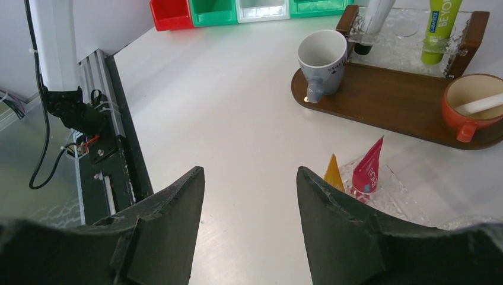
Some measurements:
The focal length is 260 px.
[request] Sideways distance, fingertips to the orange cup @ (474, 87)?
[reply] 27.3 cm to the right.
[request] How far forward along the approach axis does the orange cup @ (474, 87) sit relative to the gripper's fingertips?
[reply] 16.7 cm.
